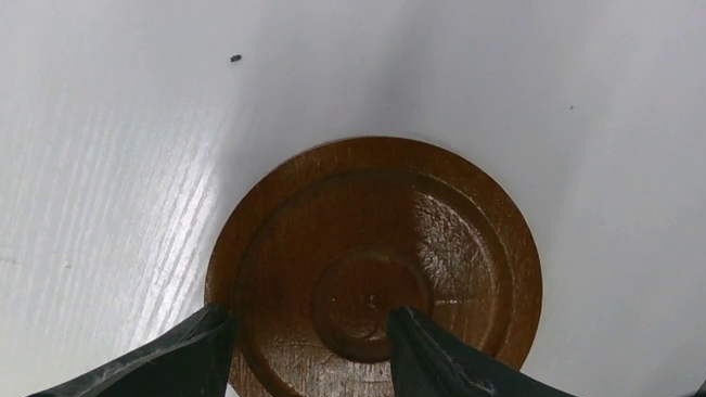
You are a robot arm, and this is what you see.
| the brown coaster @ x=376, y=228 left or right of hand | right |
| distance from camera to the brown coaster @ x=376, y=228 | 152 mm |
